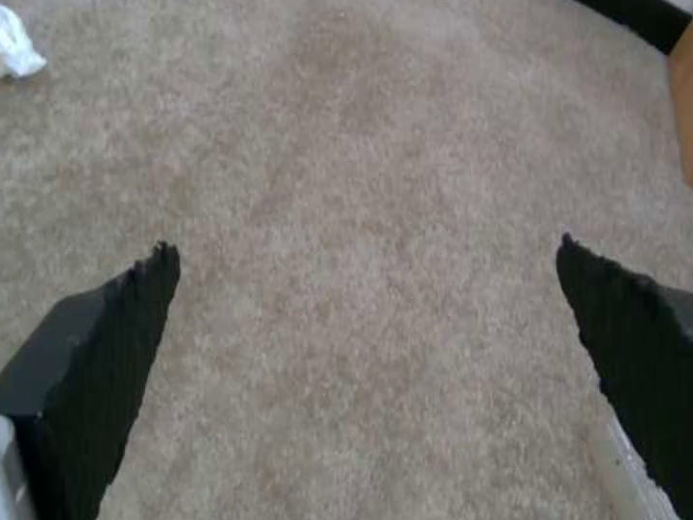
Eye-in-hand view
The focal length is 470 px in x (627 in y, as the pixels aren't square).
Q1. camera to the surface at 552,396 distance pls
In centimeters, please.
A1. 35.8 centimeters.

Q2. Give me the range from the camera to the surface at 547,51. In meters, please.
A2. 0.687 meters.

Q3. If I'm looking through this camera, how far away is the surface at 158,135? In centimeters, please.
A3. 38.8 centimeters.

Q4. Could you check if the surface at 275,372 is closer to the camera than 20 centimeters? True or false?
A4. False.

